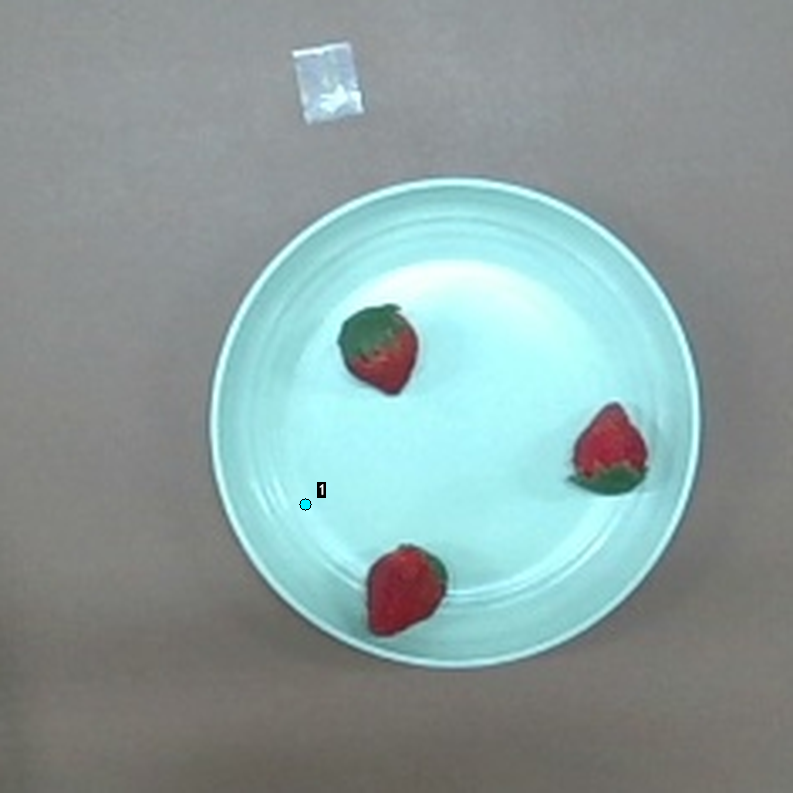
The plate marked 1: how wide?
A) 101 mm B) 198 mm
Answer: B)
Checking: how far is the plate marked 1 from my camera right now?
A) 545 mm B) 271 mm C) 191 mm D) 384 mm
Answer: A)
